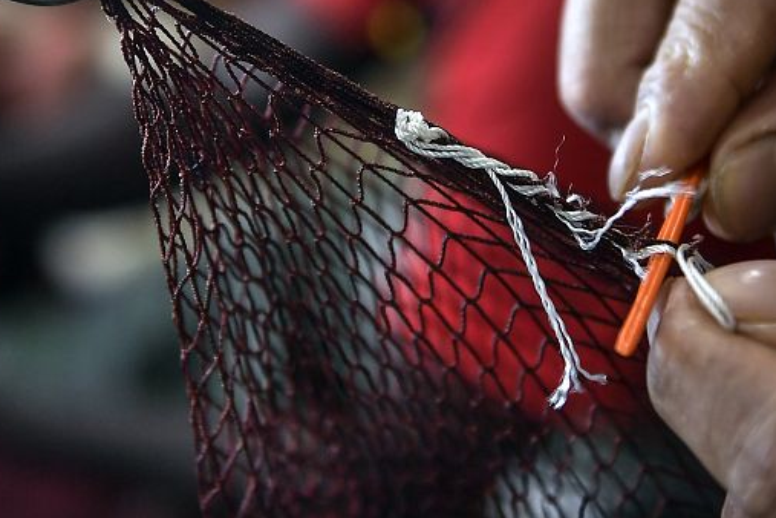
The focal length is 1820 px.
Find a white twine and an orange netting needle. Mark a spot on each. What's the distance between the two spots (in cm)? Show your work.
White twine: pixel (573, 221), depth ~ 29.6 cm
Orange netting needle: pixel (657, 268), depth ~ 28.2 cm
Gap across the image ~ 1.3 cm
Depth gap = 29.6 - 28.2 = 1.4 cm
Total distance = sqrt(gap across the image**2 + depth gap**2) = sqrt(1.3**2 + 1.4**2) = 1.9 cm
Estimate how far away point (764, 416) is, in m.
0.249
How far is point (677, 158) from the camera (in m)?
0.301
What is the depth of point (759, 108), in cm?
30.5
